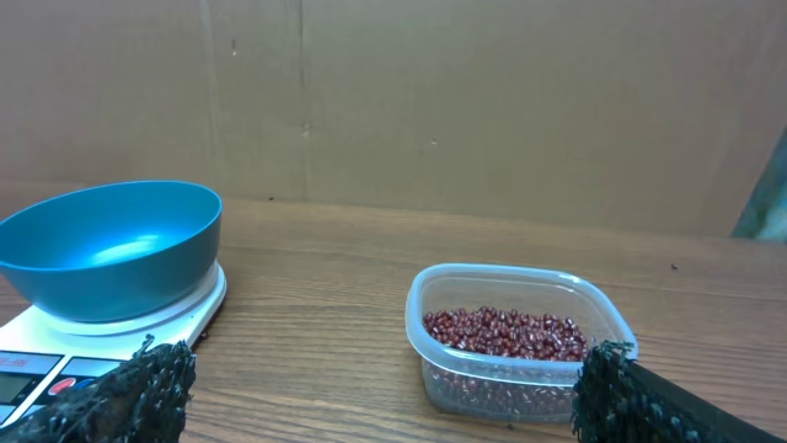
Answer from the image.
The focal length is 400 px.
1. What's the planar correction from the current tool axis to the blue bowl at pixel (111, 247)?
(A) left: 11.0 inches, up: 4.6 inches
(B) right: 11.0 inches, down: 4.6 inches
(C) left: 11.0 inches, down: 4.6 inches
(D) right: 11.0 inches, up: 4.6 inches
(C)
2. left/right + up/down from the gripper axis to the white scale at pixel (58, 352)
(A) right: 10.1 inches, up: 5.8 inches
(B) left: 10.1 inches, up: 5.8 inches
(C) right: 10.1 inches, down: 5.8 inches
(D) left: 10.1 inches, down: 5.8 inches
(D)
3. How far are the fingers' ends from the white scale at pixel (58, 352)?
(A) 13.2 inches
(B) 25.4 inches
(A)
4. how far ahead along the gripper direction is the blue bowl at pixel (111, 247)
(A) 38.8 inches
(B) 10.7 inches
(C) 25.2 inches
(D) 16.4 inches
(B)
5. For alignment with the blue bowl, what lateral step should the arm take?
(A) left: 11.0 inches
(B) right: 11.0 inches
(A)
